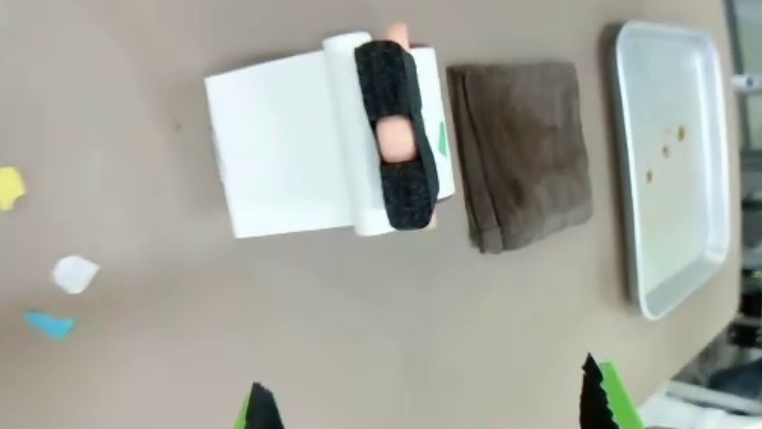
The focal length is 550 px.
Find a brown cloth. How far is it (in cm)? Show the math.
Position in the image: (515, 111)
Edges: (510, 64), (535, 241)
Size in the image = √((535 − 510)² + (241 − 64)²) = 179 px
Actual size ≈ 16.2 cm
Depth = focal length × actual size ÷ size in the image = 550 × 16.2 ÷ 179 = 49.8 cm
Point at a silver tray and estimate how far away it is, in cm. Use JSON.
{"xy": [670, 114], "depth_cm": 68.3}
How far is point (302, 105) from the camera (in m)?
0.297
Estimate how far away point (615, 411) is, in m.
0.115
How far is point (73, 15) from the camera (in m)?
0.250
